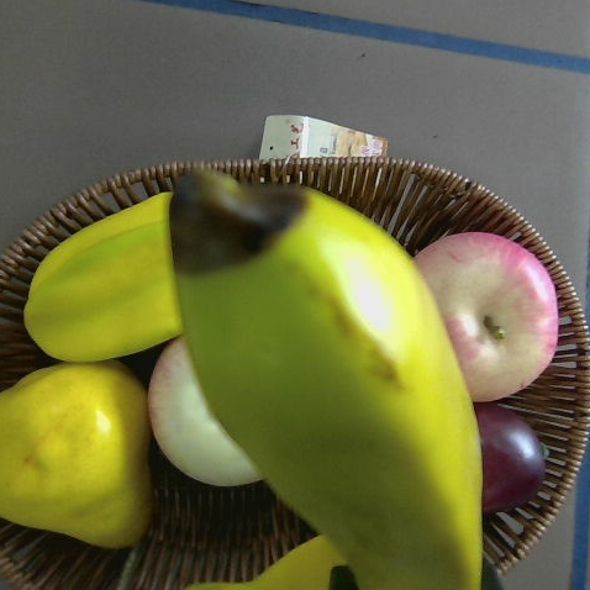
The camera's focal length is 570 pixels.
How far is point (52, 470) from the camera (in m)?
0.22
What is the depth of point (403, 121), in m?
0.34
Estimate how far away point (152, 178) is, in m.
0.27
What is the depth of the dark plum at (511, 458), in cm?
26.7
